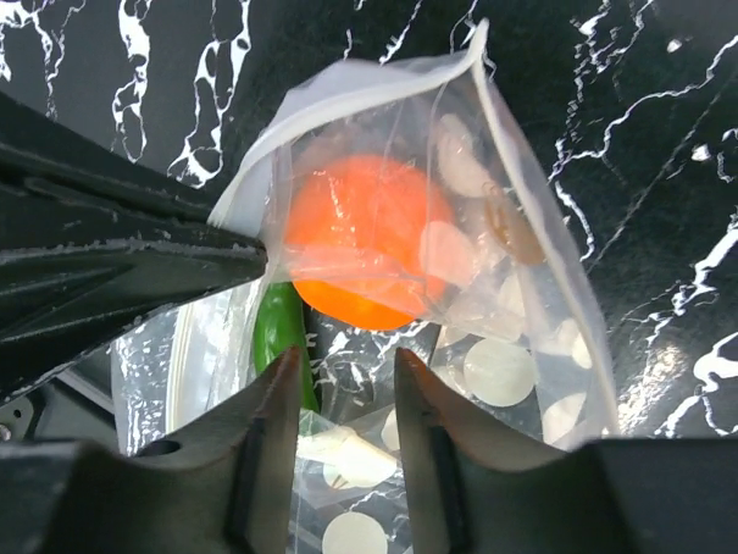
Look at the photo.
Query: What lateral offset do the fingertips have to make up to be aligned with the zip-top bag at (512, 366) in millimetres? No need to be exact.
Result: 84 right
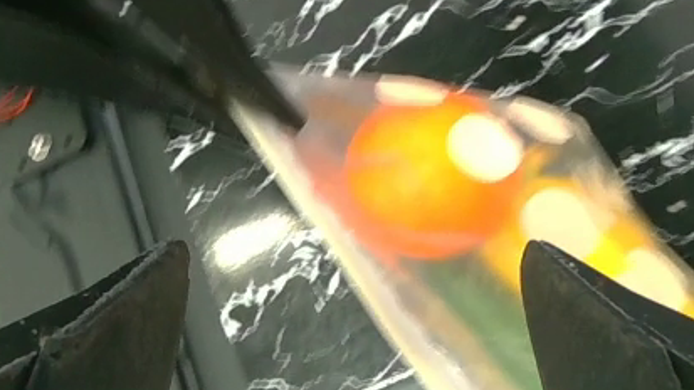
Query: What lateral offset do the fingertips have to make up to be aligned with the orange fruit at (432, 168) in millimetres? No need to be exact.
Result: 28 right
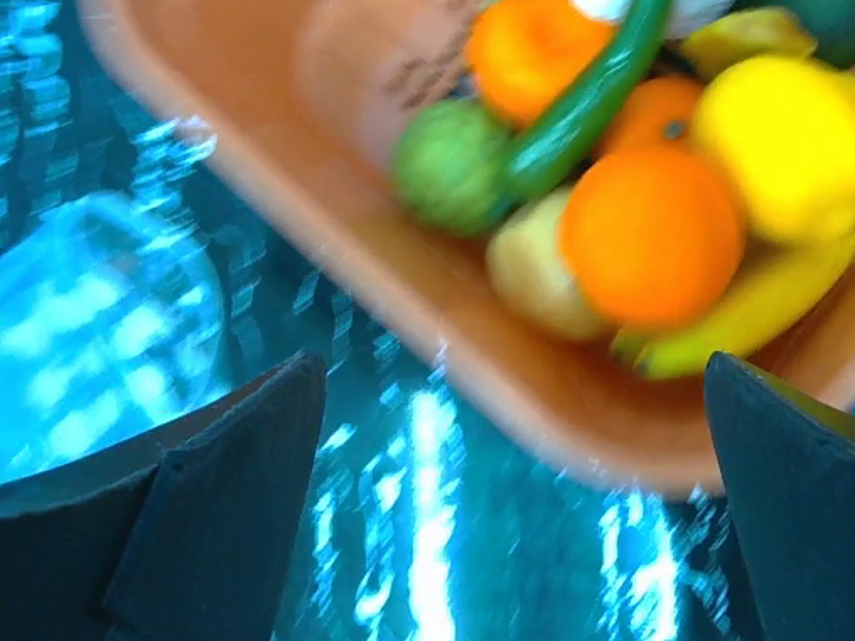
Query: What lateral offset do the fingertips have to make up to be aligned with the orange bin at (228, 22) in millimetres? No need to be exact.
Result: 161 left
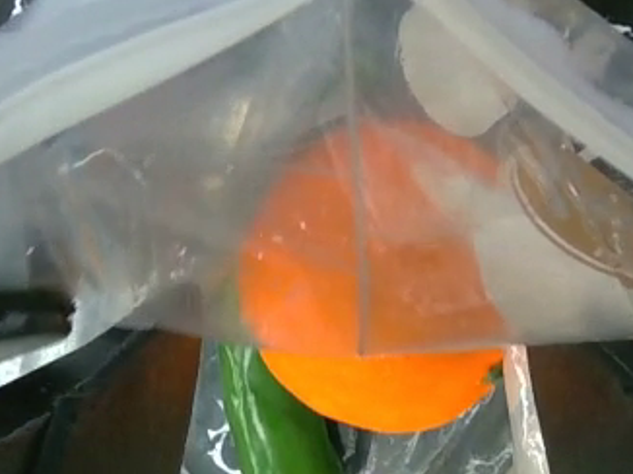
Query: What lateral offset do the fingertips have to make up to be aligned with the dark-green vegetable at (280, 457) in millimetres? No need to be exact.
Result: 25 left
